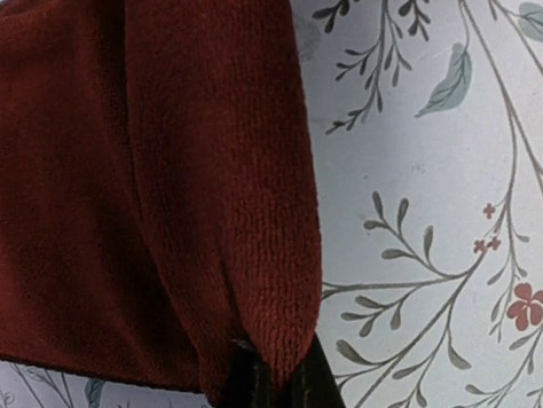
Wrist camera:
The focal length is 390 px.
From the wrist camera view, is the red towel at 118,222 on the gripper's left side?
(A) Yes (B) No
A
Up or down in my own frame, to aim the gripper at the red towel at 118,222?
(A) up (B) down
A
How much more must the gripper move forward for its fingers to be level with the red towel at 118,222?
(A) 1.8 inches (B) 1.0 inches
B
